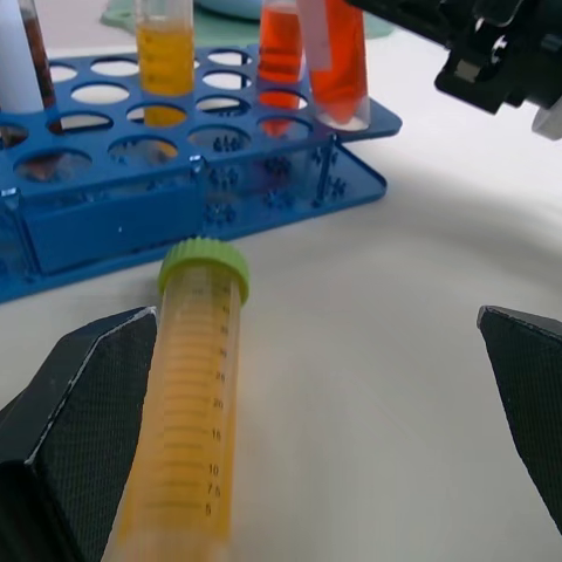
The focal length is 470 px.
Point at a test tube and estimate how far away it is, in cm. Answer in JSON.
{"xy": [331, 24], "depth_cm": 19.9}
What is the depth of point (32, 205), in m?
0.168
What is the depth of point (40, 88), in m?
0.205
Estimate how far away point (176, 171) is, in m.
0.187
